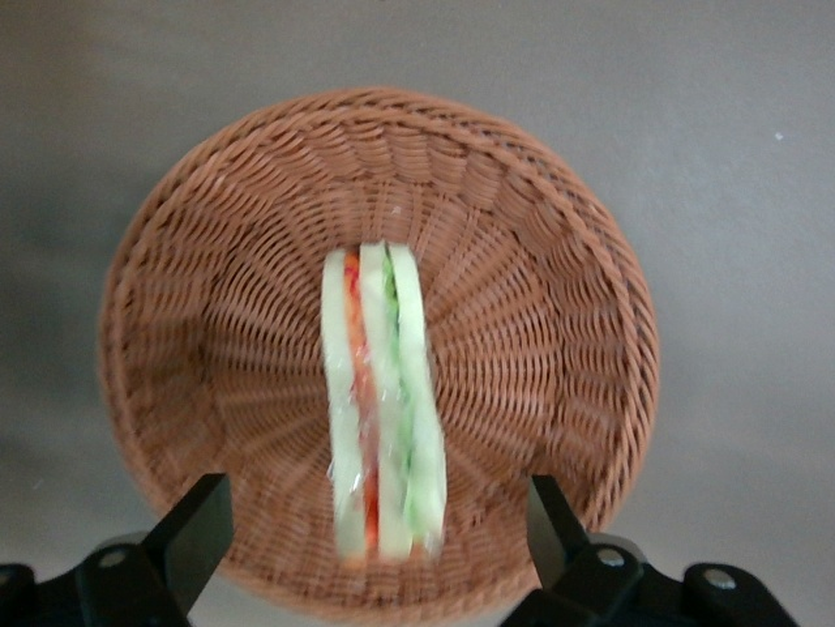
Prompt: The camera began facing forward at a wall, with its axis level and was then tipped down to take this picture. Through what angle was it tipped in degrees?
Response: 78 degrees

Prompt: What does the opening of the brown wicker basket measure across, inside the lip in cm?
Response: 27.2 cm

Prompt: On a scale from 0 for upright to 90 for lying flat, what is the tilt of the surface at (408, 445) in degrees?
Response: 58 degrees

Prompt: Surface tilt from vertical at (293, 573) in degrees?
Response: 32 degrees

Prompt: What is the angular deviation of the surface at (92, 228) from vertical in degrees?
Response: 90 degrees

